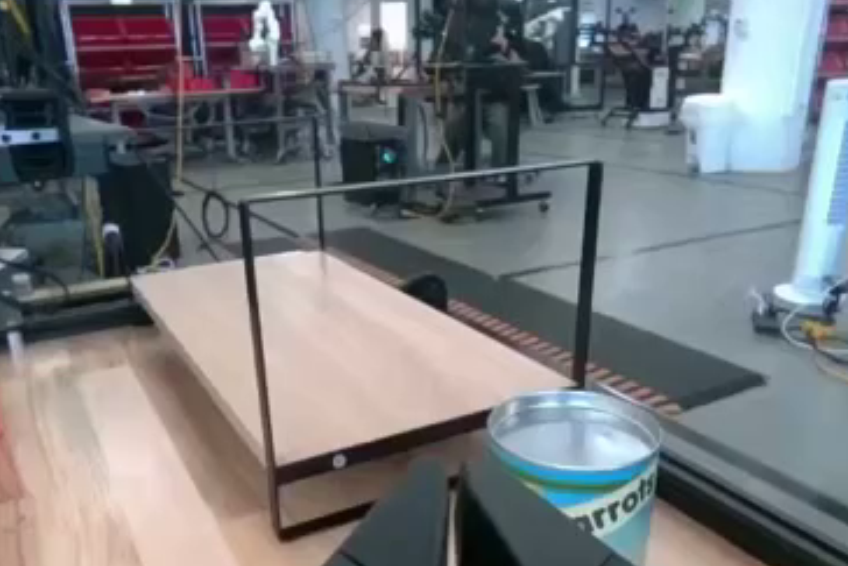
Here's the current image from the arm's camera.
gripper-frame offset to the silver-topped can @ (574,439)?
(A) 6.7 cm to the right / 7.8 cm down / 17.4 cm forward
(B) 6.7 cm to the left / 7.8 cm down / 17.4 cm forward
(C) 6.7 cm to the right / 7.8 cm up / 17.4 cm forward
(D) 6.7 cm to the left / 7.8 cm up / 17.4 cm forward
(A) 6.7 cm to the right / 7.8 cm down / 17.4 cm forward
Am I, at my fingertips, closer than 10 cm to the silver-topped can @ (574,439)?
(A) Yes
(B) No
(B) No
